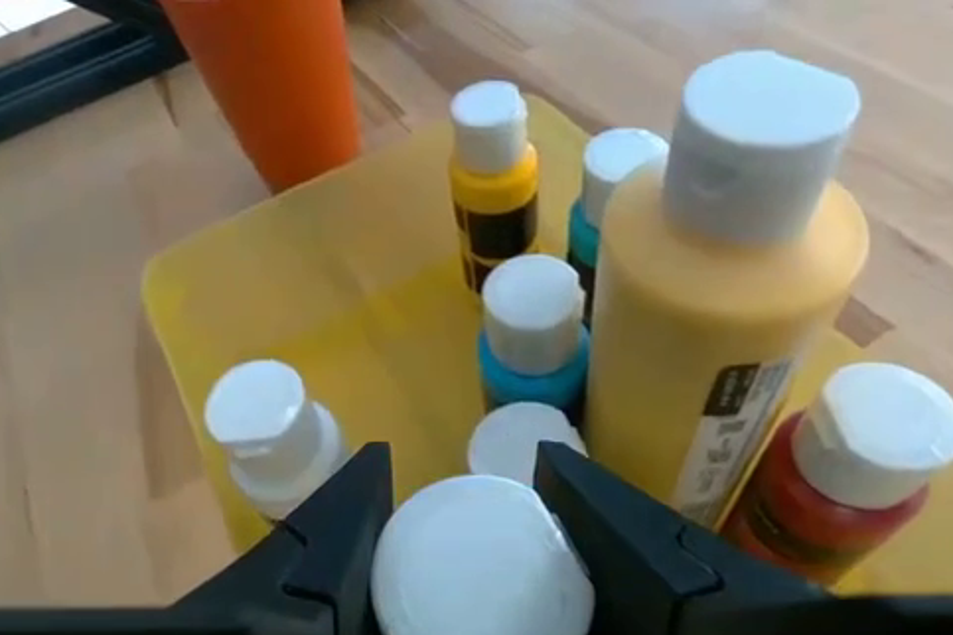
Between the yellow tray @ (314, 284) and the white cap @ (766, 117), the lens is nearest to the white cap.
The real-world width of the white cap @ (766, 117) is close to 2.6cm.
